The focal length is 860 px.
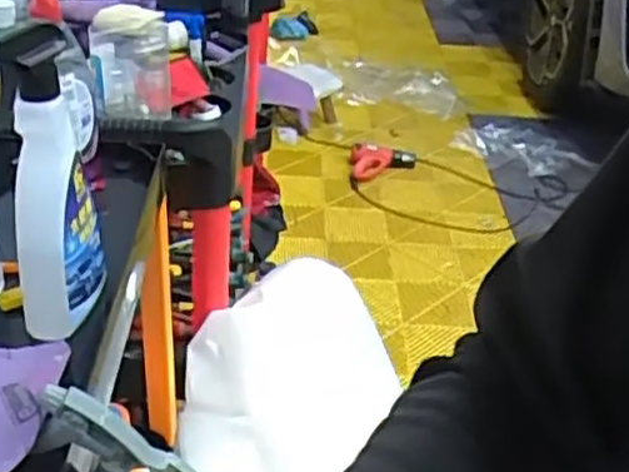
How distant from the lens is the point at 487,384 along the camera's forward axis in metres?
0.350

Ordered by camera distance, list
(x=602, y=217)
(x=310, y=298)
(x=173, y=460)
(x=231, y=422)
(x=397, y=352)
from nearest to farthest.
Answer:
(x=602, y=217) < (x=173, y=460) < (x=231, y=422) < (x=310, y=298) < (x=397, y=352)

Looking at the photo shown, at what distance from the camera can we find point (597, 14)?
268.1 centimetres

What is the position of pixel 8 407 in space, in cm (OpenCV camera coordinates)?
(-22.3, 12.4, 62.7)

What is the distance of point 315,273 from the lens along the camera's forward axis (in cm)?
138.4

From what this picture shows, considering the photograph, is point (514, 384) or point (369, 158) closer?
point (514, 384)

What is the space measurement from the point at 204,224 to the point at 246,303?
0.379 metres

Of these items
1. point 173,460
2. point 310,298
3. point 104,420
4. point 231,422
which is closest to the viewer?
point 104,420

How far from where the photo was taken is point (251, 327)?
130.8 cm

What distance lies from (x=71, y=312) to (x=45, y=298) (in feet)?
0.085

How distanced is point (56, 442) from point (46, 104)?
242mm

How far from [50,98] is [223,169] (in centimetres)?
47.6

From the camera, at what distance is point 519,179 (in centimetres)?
286.6

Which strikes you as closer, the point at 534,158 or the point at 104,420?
the point at 104,420

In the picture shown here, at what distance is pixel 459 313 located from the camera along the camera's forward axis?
2.429 metres

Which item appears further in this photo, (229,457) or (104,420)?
(229,457)

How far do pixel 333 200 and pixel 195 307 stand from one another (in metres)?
1.366

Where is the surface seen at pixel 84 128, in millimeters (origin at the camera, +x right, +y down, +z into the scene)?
(-236, -110, 873)

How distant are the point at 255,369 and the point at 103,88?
19.02 inches

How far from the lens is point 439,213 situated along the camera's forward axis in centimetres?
276.6

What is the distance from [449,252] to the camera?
2673 mm

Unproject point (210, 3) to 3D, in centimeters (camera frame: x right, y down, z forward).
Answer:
(-18.0, -40.2, 146.7)

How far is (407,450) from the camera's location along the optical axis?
1.092 ft
